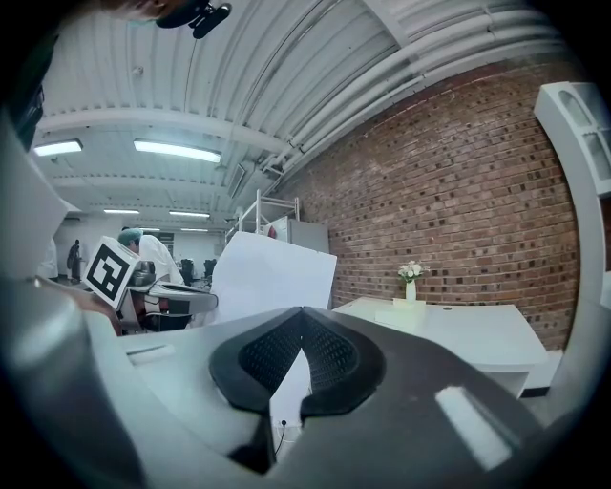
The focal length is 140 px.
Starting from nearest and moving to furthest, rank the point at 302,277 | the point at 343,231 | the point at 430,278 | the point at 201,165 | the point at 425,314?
the point at 302,277, the point at 425,314, the point at 430,278, the point at 343,231, the point at 201,165

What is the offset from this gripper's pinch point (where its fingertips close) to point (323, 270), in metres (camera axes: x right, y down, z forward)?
(0.040, 0.003, 0.148)

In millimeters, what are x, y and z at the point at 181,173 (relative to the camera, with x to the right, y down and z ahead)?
(-2561, -1381, 2320)

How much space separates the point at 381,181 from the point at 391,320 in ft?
3.661

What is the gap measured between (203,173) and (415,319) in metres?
3.756

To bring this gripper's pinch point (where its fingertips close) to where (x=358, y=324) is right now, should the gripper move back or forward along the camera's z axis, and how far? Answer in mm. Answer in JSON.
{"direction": "back", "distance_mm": 25}

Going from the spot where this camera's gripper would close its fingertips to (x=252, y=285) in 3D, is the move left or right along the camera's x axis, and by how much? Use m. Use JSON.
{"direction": "left", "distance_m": 0.078}

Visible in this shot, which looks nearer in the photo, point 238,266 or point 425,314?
point 238,266

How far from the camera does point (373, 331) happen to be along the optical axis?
0.070 metres

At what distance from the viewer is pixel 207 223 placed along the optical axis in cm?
433.5

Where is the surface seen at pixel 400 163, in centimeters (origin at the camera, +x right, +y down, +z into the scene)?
(82.2, -64.9, 102.3)

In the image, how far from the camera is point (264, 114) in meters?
1.476

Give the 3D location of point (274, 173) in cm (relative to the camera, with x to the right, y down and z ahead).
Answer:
(-51.2, -112.6, 230.6)

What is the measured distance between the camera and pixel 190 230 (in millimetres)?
4371

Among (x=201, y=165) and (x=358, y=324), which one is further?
(x=201, y=165)

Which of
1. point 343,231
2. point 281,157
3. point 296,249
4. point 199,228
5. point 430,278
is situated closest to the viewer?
point 296,249

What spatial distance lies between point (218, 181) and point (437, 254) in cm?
387.4

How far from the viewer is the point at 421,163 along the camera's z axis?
884 millimetres

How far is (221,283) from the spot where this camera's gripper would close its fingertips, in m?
0.170

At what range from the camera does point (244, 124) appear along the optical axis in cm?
159.6

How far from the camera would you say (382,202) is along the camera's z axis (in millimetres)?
1169

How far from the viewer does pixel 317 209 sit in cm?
183.5

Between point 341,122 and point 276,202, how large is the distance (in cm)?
125.3

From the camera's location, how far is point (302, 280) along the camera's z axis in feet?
0.790

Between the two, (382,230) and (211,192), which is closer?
(382,230)

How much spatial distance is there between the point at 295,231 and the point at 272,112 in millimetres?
1591

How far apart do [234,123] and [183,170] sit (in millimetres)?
1736
